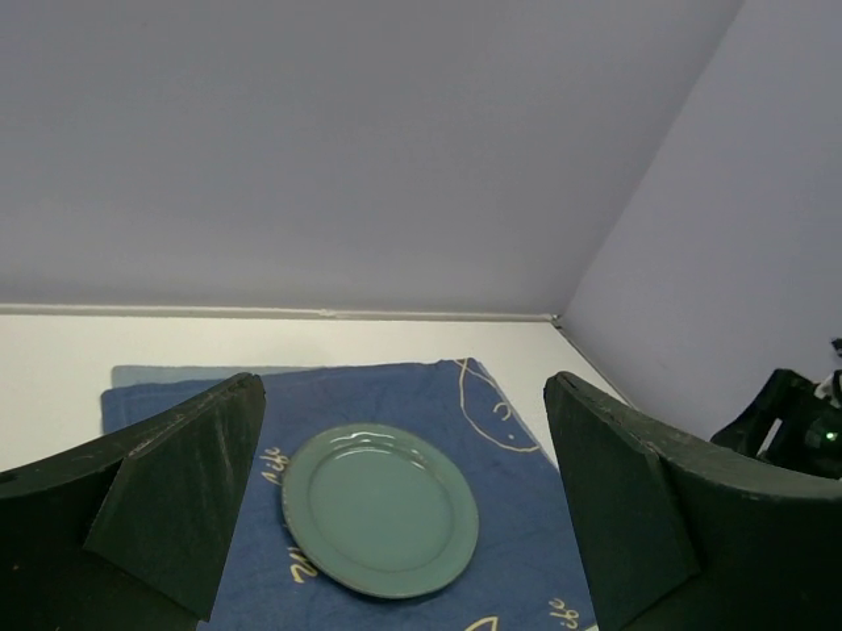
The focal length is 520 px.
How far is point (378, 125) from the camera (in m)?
0.697
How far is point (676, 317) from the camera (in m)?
0.918
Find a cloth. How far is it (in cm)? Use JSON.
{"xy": [521, 581], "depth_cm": 54.4}
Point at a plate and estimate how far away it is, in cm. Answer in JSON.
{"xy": [382, 513], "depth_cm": 55.2}
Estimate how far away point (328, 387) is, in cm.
68.5
